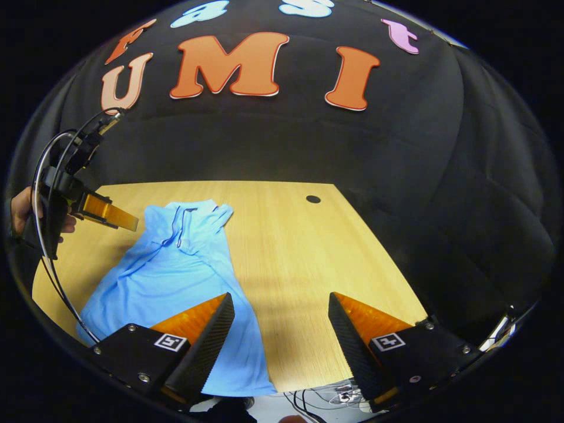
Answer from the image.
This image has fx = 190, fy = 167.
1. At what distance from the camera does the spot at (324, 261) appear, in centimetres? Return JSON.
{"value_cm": 39.4}
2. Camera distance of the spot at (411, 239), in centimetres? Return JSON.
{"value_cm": 69.4}
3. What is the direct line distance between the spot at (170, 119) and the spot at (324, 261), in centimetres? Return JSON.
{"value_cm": 68.1}
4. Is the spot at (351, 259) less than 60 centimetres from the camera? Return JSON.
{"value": true}
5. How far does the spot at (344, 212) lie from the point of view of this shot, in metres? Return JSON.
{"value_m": 0.585}
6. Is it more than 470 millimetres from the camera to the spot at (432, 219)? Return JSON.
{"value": true}
